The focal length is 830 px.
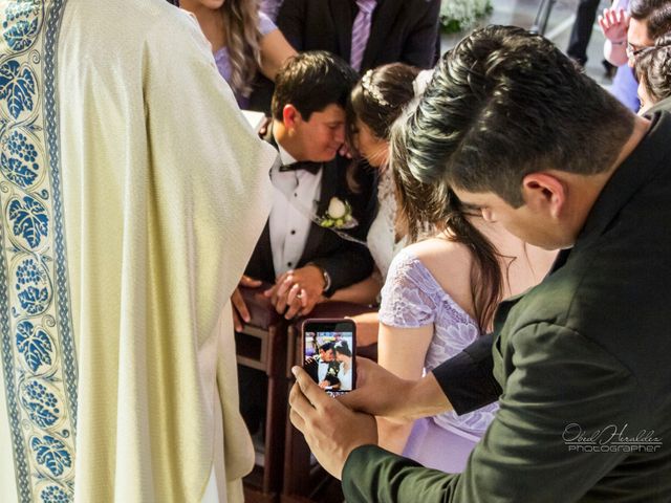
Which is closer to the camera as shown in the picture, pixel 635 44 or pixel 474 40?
pixel 474 40

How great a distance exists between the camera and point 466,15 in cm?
588

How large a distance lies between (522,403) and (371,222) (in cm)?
137

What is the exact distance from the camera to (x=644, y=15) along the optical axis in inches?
94.9

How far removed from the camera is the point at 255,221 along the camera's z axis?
1.43 metres

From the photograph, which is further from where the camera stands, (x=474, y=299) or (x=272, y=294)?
(x=272, y=294)

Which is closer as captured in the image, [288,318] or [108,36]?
[108,36]

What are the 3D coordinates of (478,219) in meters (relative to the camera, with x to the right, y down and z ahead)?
(0.28, -0.06, 1.60)

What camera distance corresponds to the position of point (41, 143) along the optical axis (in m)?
1.40

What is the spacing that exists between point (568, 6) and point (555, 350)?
21.4ft

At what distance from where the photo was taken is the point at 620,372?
0.94 meters

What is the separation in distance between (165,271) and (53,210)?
23cm

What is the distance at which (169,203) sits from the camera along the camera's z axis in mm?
1361

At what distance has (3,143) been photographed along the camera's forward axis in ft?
4.68

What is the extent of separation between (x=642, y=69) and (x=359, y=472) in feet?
4.16

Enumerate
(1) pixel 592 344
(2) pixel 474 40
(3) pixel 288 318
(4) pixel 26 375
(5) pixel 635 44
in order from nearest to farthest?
(1) pixel 592 344 < (2) pixel 474 40 < (4) pixel 26 375 < (3) pixel 288 318 < (5) pixel 635 44

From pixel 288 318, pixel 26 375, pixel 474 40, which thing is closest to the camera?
pixel 474 40

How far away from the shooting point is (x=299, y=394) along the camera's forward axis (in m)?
1.45

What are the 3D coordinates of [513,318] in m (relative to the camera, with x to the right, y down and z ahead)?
(0.23, 0.09, 1.08)

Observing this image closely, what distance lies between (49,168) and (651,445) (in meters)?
1.04

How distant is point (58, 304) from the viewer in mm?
1503

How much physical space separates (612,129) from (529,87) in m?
0.11

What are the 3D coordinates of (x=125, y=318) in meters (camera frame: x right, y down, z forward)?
(-0.35, 0.11, 1.37)
